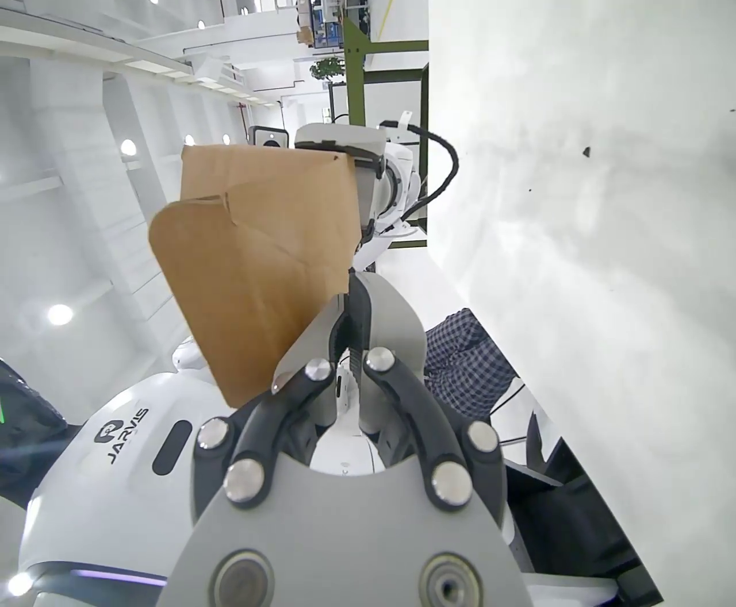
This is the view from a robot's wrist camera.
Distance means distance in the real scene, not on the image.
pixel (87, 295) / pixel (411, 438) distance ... 475.8 cm.
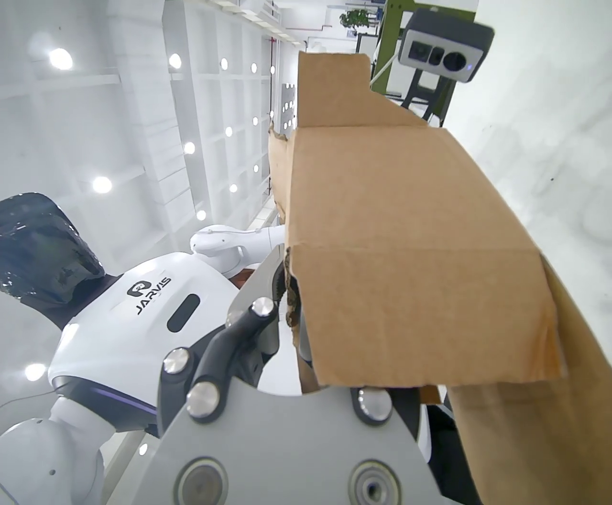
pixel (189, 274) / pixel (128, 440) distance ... 458.5 cm.
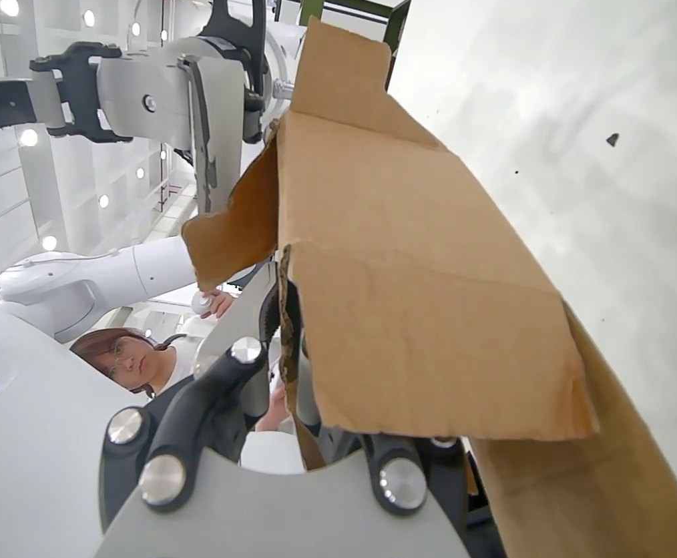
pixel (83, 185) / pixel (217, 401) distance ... 560.8 cm.
